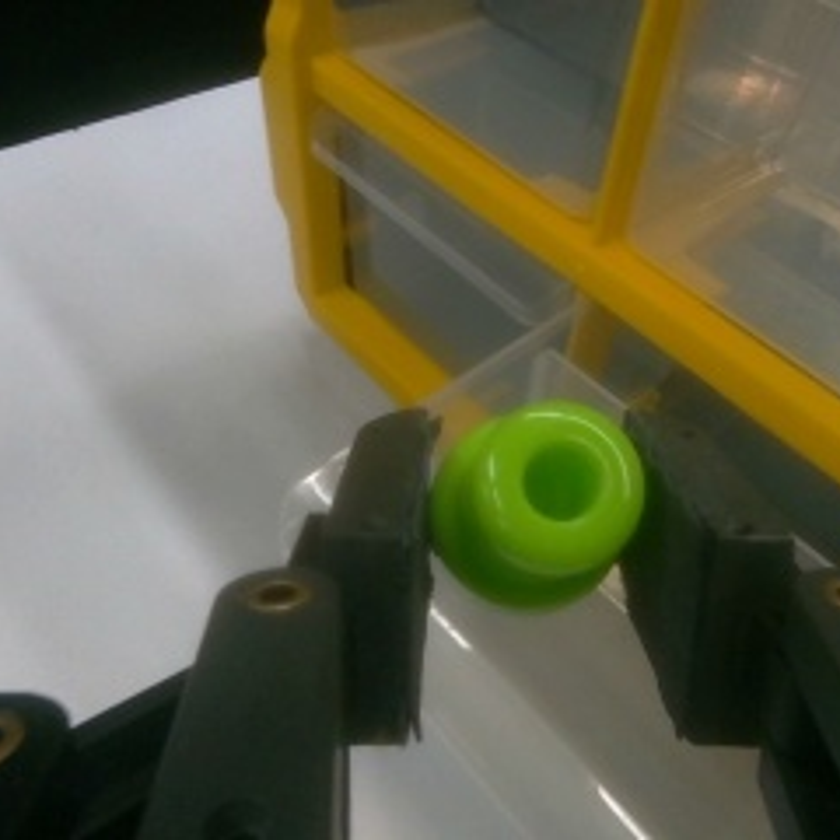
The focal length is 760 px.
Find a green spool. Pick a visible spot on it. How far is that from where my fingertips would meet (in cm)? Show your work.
Where the fingertips would meet: at (517, 464), depth ≈ 11.2 cm
Green spool: at (568, 449), depth ≈ 8.7 cm
Ahead = object depth - fingertip depth = 8.7 - 11.2 = -2.5 cm
Right of the fingertips ≈ 0.4 cm
Down from the fingertips ≈ -0.3 cm
Distance = √(ahead² + right² + down²) = √((-2.5)² + 0.4² + (-0.3)²) = 2.5 cm
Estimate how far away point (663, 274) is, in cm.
17.9
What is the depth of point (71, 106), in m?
0.424
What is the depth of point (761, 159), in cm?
15.0
